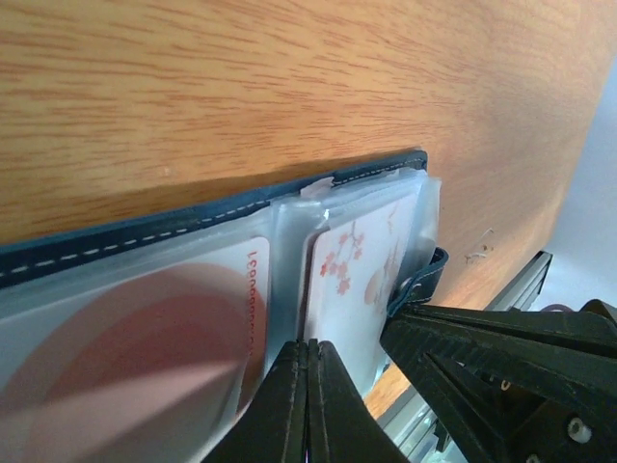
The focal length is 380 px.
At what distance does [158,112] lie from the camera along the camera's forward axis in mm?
64

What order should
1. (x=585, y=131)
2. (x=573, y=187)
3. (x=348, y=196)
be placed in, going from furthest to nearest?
(x=573, y=187) > (x=585, y=131) > (x=348, y=196)

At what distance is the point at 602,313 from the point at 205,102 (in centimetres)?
16.9

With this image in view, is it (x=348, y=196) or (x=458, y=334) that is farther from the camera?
(x=458, y=334)

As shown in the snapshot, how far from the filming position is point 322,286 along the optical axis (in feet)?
0.318

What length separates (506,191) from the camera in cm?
26.1

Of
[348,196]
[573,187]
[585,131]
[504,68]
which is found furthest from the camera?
[573,187]

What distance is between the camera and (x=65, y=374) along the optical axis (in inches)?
2.35

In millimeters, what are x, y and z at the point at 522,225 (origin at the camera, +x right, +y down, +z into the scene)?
(197, -3, 342)

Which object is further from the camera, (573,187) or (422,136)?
(573,187)

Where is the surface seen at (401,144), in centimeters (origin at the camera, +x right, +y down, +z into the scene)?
(3.3, -2.9, 13.0)

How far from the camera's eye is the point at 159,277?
0.067m

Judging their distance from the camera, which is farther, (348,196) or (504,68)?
(504,68)

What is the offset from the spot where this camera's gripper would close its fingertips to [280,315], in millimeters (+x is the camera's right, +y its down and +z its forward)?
(-7, -12, 0)

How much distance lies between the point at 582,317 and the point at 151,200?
0.156 metres

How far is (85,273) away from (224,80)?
0.138 ft

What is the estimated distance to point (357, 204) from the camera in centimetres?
10.3

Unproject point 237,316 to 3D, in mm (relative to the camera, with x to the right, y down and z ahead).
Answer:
(-15, 20, 84)

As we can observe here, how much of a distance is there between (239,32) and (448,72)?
0.322 feet

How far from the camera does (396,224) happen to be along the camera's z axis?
122 mm

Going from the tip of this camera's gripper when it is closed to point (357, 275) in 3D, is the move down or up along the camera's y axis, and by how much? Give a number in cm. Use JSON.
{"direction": "up", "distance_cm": 2.0}

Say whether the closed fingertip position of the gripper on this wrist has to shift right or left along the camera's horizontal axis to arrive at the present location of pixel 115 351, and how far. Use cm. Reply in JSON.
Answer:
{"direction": "left", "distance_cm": 3.4}

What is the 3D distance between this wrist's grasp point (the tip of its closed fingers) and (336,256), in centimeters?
2.8

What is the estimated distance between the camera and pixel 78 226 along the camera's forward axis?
0.060 m

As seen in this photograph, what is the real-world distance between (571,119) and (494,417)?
1.122ft

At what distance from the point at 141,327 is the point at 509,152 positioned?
24.1cm

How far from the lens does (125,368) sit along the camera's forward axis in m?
0.067
